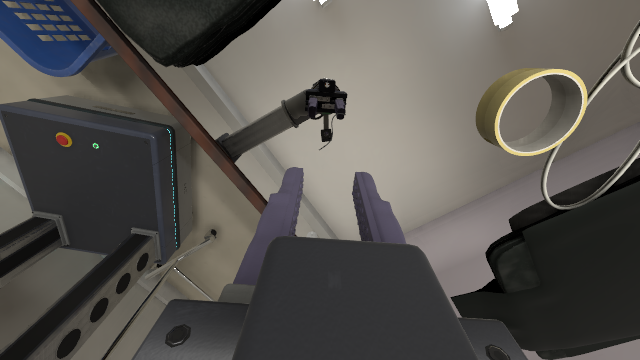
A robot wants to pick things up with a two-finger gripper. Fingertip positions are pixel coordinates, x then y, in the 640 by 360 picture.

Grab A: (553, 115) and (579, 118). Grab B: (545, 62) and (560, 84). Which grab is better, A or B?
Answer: A

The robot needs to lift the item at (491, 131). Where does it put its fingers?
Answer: [[544, 89], [562, 57]]

